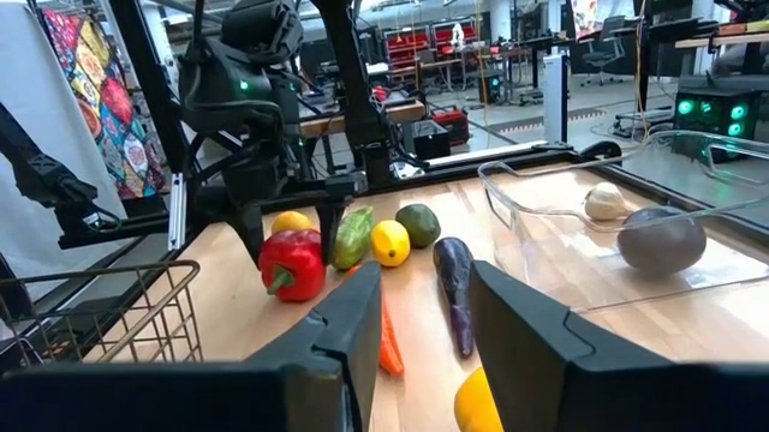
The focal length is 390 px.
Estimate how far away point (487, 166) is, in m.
0.719
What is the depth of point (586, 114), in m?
4.038
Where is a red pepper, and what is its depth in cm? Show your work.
Position in the image: (292, 265)
Opposite edges: (292, 231), (292, 300)
Span in pixels = 300 - 231 = 69 px
Actual span ≈ 7.7 cm
Distance = focal length × actual span / span in pixels = 390 × 7.7 / 69 = 43.5 cm
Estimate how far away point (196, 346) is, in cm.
38.9
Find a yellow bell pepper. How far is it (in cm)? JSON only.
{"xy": [476, 415], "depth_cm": 20.9}
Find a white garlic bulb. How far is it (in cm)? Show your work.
Position in the image: (604, 202)
Opposite edges: (595, 186), (611, 218)
Span in pixels = √((611 - 595)² + (218 - 186)²) = 36 px
Actual span ≈ 4.5 cm
Distance = focal length × actual span / span in pixels = 390 × 4.5 / 36 = 48.8 cm
